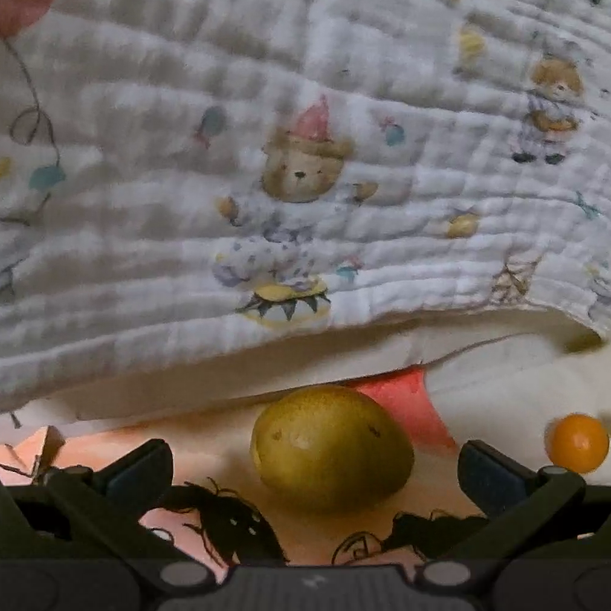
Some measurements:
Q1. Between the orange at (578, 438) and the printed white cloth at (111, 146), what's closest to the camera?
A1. the printed white cloth

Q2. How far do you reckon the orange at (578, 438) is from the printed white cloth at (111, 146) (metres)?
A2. around 0.241 m

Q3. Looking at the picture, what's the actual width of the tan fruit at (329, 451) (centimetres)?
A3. around 5.9 cm

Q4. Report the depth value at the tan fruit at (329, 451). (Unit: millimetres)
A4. around 167 mm

